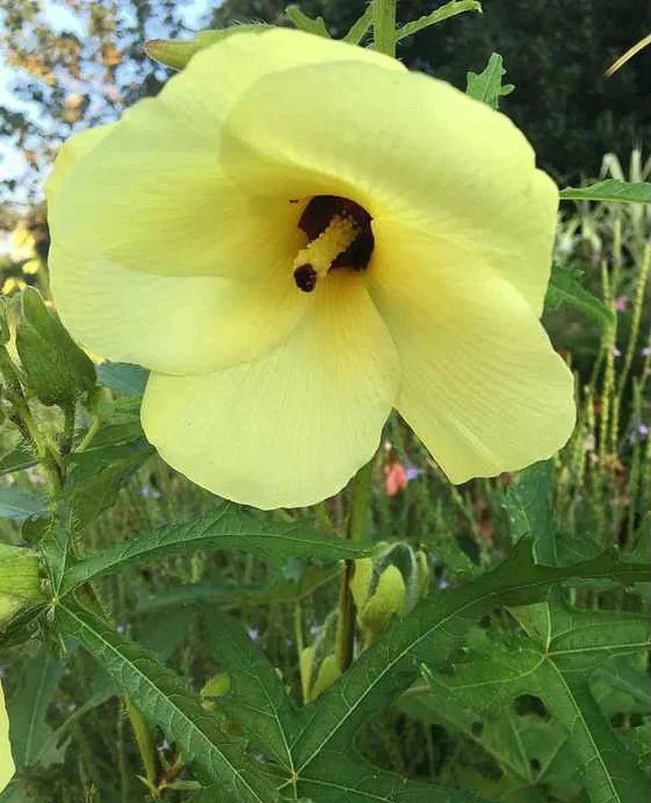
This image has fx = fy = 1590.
| distance from camera to the yellow hibiscus flower at column 315, row 268 | 435 millimetres |
| 3D dist the seed pod at column 50, row 355 to the yellow petal at column 184, row 173 | 84 millimetres |
| the yellow petal at column 184, row 173 depth value | 390 millimetres |
| the yellow hibiscus flower at column 315, row 268 to the lobed green leaf at column 220, row 537 straight line | 78 millimetres |
